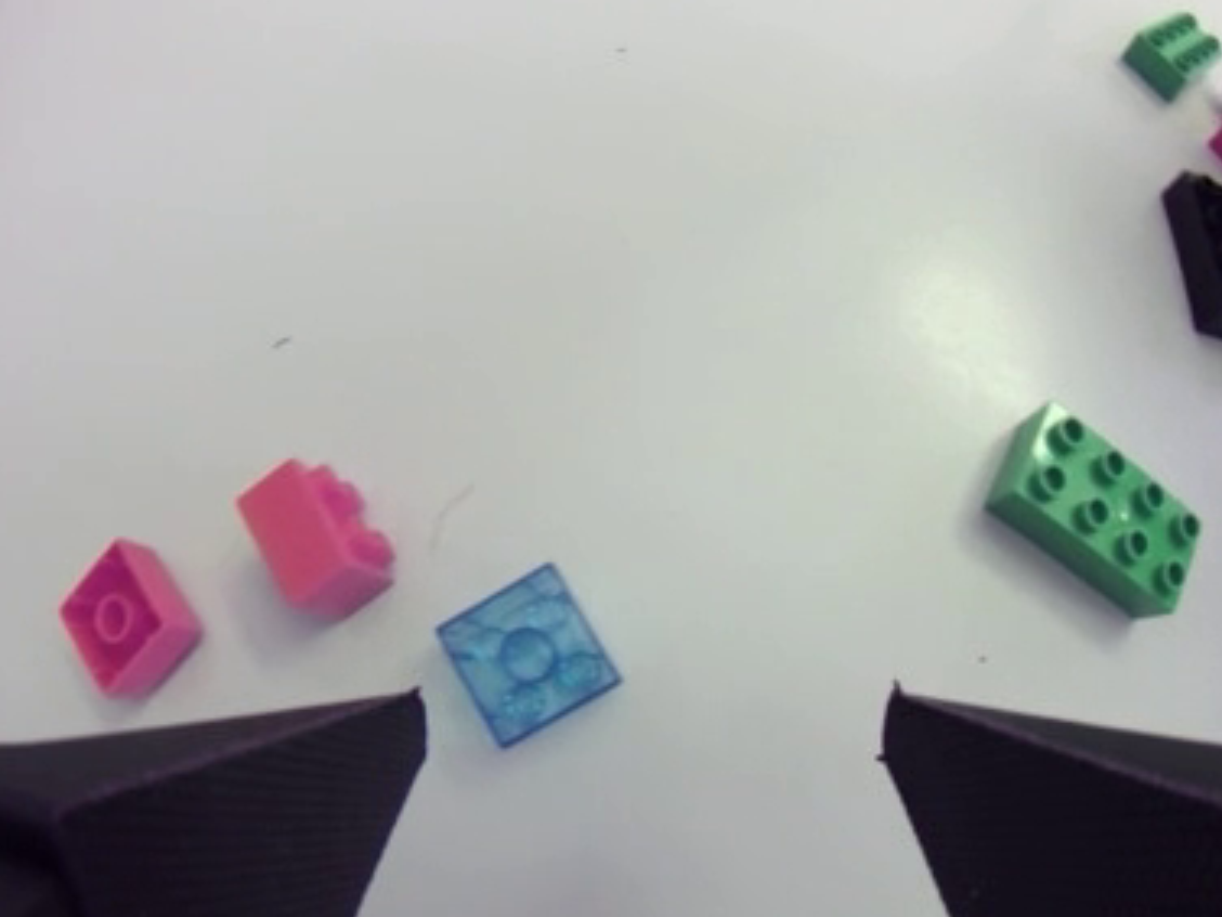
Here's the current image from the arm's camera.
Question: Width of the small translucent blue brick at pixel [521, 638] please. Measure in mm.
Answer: The small translucent blue brick at pixel [521, 638]: about 30mm.

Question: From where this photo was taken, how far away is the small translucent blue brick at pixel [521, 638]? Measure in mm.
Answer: Roughly 162mm.

